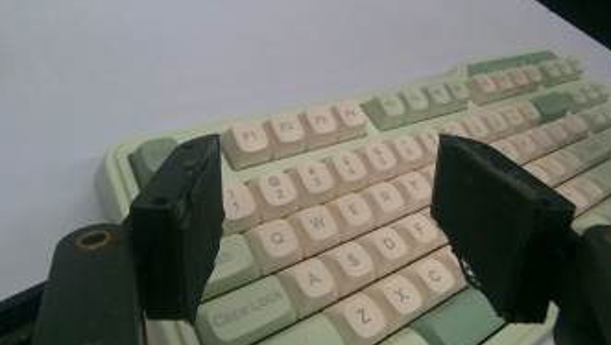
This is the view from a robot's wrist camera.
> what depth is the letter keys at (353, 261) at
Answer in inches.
6.0 inches
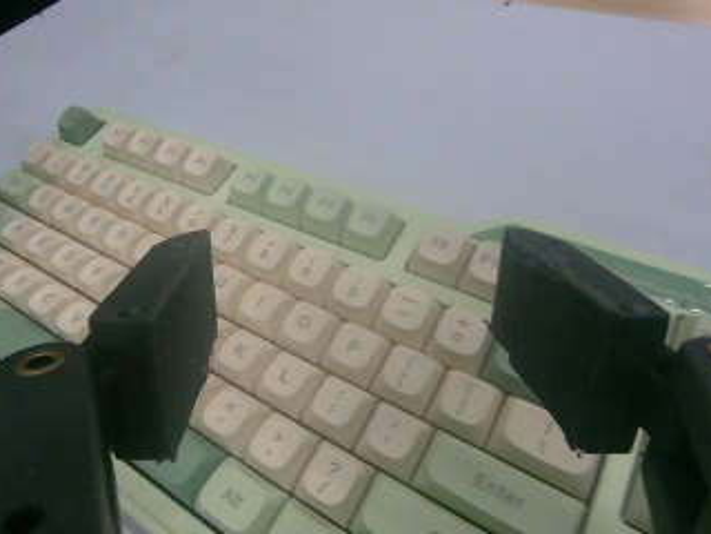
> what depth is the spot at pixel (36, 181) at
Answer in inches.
8.8 inches
